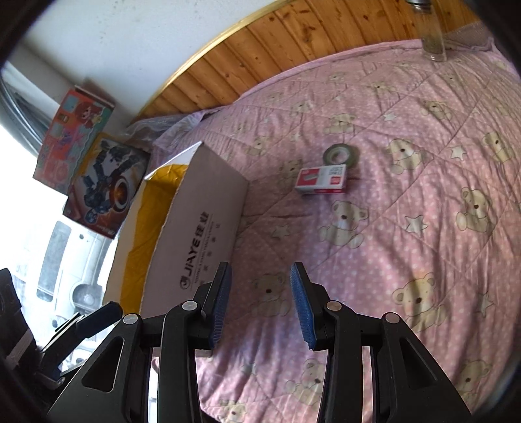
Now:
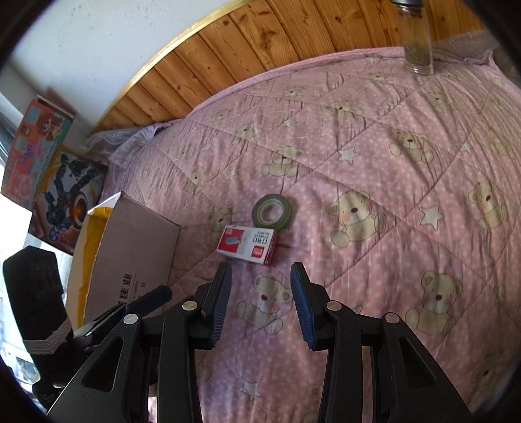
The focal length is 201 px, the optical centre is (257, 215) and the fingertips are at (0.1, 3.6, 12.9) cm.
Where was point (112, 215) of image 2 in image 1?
[193, 159]
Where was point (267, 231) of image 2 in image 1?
[340, 166]
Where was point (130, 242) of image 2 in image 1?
[209, 184]
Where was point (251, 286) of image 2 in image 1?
[330, 212]
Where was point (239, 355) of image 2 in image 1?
[324, 277]
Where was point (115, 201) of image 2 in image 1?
[193, 150]
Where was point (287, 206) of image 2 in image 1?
[351, 151]
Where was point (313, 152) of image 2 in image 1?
[363, 116]
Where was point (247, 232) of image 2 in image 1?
[323, 169]
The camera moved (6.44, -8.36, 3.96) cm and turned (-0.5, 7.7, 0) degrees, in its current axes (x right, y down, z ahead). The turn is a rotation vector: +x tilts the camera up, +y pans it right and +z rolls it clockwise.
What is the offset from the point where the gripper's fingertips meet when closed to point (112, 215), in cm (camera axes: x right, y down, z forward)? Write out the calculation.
Match in image 1: (193, 159)
Lens distortion: too large to triangulate
Depth ≈ 20.9 cm
Right of the camera ≈ -18.7 cm
Down from the camera ≈ 0.0 cm
From the fingertips = (right, down, depth) − fingertips = (-18.7, 0.0, 20.9) − (0.1, 3.6, 12.9) = (-18.8, -3.6, 8.0) cm
Would the fingertips close on that exact spot? no
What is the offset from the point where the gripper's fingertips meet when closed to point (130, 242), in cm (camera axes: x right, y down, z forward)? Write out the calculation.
Match in image 1: (209, 184)
Lens distortion: too large to triangulate
Depth ≈ 22.7 cm
Right of the camera ≈ -17.0 cm
Down from the camera ≈ 3.6 cm
From the fingertips = (right, down, depth) − fingertips = (-17.0, 3.6, 22.7) − (0.1, 3.6, 12.9) = (-17.1, 0.0, 9.8) cm
Would the fingertips close on that exact spot? no
